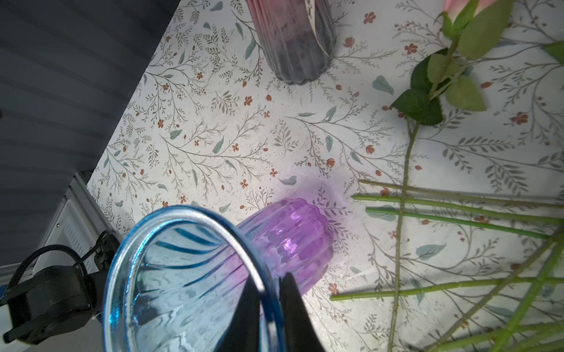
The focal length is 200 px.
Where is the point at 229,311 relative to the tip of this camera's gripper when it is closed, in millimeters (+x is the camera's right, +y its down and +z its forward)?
(-28, 41, 43)

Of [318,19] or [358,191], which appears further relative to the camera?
[358,191]

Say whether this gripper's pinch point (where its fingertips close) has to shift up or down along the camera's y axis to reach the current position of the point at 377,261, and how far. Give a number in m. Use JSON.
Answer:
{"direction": "down", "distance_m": 0.056}

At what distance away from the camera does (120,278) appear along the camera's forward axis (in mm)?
105

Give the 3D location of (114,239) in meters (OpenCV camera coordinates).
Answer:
(-0.340, 0.139, 0.427)

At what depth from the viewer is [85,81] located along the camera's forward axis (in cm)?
43.6

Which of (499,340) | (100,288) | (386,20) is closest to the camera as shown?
(499,340)

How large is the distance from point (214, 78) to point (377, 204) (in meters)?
0.344

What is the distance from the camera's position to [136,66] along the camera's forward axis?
493 millimetres

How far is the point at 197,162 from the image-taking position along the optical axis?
0.371m

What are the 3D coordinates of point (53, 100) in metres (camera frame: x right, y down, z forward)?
(-0.458, -0.140, 0.414)

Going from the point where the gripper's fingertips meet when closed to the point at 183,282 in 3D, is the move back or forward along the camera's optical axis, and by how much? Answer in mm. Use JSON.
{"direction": "forward", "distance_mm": 34}

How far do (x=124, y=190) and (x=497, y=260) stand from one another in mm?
610

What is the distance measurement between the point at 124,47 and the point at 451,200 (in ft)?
2.183

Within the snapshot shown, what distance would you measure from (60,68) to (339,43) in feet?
1.760

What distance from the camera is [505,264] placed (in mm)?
208

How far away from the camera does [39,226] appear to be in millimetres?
518

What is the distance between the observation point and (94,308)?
0.329 m

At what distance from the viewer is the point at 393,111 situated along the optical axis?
0.859ft

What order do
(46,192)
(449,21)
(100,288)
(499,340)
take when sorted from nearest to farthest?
(499,340), (449,21), (100,288), (46,192)

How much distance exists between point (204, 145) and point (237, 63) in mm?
155

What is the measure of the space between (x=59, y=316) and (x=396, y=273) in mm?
459

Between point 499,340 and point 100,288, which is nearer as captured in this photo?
point 499,340

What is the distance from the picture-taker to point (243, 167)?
1.097 feet

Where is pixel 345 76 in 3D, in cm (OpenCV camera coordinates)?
(10.7, -13.1, 28.9)

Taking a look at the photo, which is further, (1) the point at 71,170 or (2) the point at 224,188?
(1) the point at 71,170

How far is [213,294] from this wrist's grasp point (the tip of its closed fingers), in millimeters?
68
